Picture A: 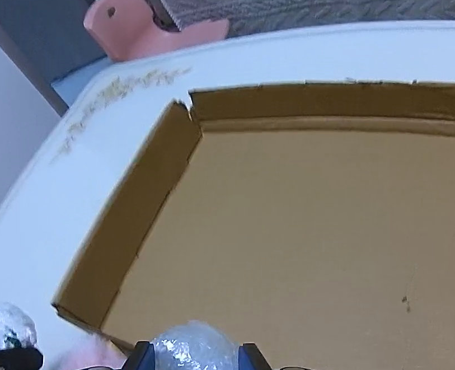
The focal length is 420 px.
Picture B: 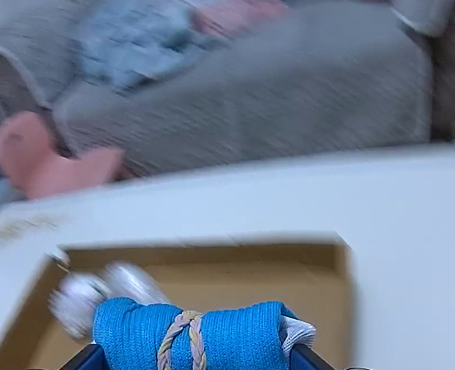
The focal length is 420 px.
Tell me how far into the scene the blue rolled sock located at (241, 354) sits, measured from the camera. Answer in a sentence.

Along the camera's viewing axis, the blue rolled sock located at (241, 354) is 11.6 cm out.

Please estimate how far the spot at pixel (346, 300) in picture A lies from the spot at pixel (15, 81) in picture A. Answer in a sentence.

The straight-line distance between the spot at pixel (346, 300) in picture A and the spot at pixel (15, 81) in picture A is 144.5 cm.

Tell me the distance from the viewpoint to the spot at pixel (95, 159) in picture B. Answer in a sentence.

Relative to the camera, the spot at pixel (95, 159) in picture B sits at a depth of 127.3 cm.

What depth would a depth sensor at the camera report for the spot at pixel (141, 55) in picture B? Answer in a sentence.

The distance between the camera and the spot at pixel (141, 55) in picture B comes out to 120.4 cm.

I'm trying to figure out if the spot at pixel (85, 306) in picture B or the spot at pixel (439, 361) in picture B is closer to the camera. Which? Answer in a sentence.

The nearer to the camera, of the spot at pixel (85, 306) in picture B and the spot at pixel (439, 361) in picture B, is the spot at pixel (439, 361) in picture B.

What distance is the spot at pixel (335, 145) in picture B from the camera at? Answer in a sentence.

The spot at pixel (335, 145) in picture B has a depth from the camera of 120.6 cm.

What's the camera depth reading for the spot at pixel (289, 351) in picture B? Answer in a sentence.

Measured from the camera, the spot at pixel (289, 351) in picture B is 12.1 cm away.

